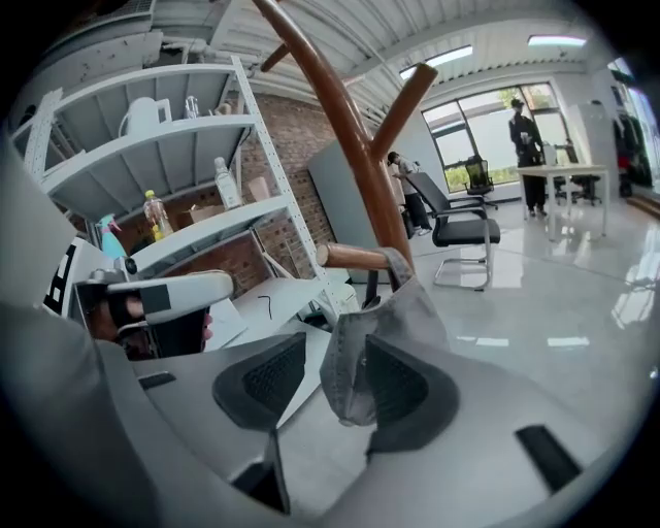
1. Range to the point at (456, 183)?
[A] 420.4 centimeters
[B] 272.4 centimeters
B
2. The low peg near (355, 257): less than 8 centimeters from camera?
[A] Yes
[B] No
B
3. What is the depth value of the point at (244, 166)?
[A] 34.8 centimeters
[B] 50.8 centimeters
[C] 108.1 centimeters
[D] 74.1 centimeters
C
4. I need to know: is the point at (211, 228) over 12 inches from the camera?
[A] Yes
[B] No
A
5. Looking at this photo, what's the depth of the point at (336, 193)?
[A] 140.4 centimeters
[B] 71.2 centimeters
A
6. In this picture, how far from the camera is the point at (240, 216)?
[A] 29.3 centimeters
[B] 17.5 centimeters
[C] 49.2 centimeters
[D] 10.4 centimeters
C
